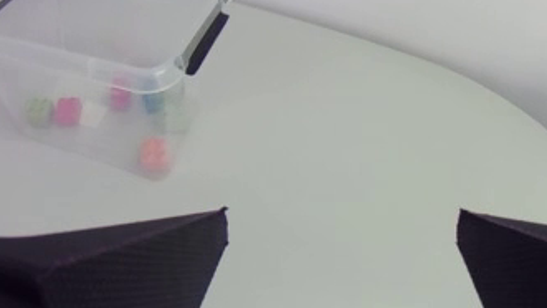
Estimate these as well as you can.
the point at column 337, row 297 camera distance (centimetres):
36.0
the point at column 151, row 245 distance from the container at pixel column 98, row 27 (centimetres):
47.9
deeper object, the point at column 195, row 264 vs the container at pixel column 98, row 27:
container at pixel column 98, row 27
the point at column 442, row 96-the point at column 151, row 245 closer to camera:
point at column 151, row 245
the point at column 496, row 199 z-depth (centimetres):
46.0
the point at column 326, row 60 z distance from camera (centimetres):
60.1
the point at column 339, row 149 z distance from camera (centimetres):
48.4
